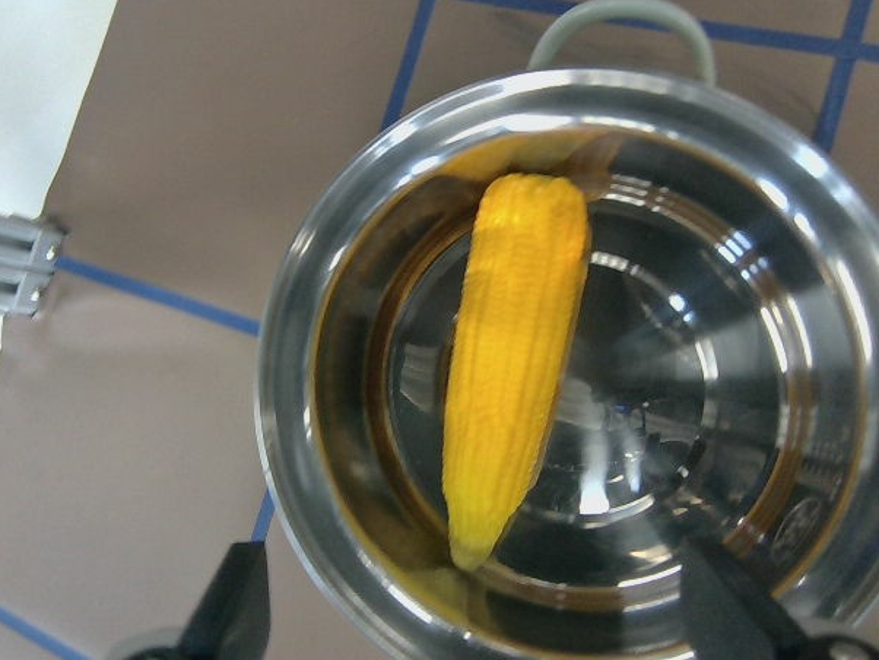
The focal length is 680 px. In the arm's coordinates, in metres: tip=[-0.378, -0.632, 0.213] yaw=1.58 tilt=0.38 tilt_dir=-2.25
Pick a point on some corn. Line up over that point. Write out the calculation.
Corn: pixel (526, 265)
Spot straight below the gripper: (551, 472)
Offset right in the image ~ 0.002 m
Offset up in the image ~ 0.091 m
Image right, in the arm's axes = (cos(yaw), sin(yaw)) = (cos(1.58), sin(1.58)) = (-0.009, 1.000)
Image up, in the arm's axes = (-sin(yaw), cos(yaw)) = (-1.000, -0.009)
Move = offset right * image right + offset up * image up = 0.002 * (-0.009, 1.000) + 0.091 * (-1.000, -0.009) = (-0.091, 0.001) m
New position = tip + move = (-0.378, -0.632) + (-0.091, 0.001) = (-0.469, -0.631) m
Distance to move = sqrt((-0.091)**2 + 0.001**2) = 0.091 m
Lined up before the move (within 0.02 m)? 0.091 >= 0.02, so no
